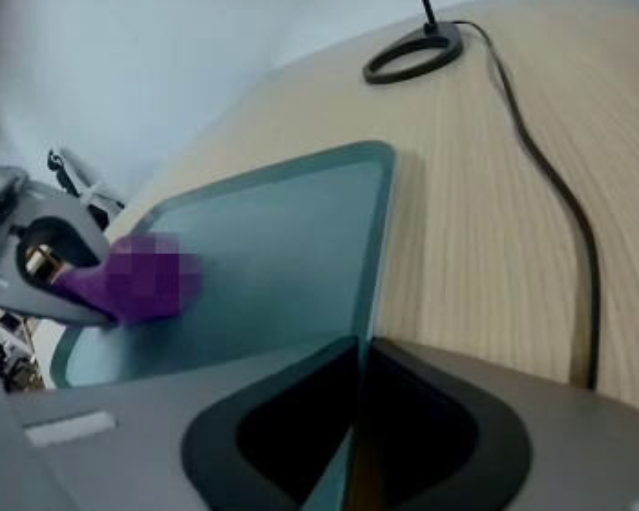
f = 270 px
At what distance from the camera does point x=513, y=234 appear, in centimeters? ~10.6 cm
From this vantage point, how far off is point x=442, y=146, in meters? ~0.167 m
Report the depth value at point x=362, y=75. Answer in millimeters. ~349 mm
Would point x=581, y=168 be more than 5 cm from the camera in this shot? yes
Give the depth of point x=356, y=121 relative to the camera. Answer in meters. ~0.256 m
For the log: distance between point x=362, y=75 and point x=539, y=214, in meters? ~0.353 m
